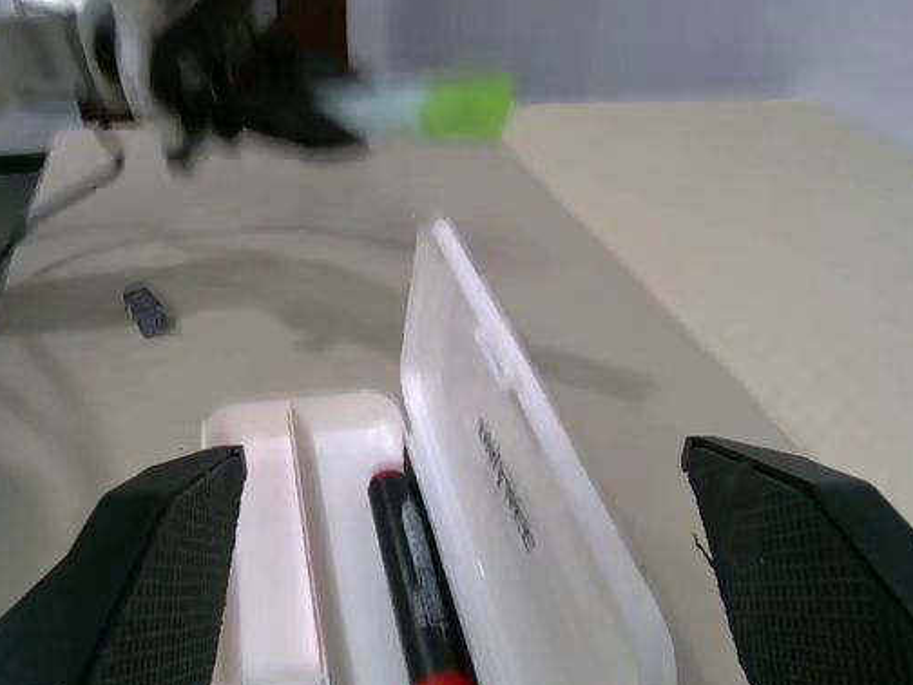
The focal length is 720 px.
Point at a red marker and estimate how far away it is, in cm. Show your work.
Location: (433, 646)
Opposite edges: (401, 639), (454, 627)
Size in pixels = √((454 - 401)² + (639 - 627)²) = 54 px
Actual size ≈ 1.8 cm
Distance from the camera = focal length × actual size / size in pixels = 720 × 1.8 / 54 = 24.0 cm
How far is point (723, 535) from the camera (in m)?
0.092
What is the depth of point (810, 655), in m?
0.072
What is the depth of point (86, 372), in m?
0.351
